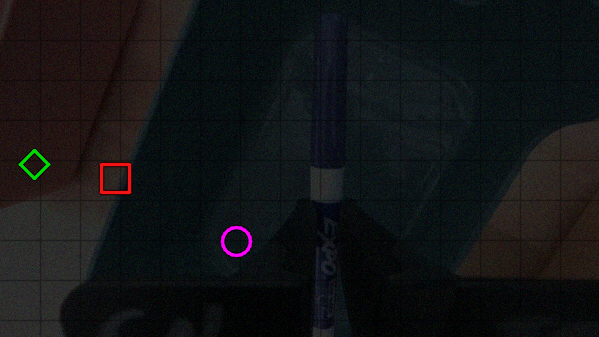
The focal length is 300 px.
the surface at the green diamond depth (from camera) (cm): 18
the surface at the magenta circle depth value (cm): 20
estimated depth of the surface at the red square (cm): 22
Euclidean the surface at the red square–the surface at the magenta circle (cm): 10
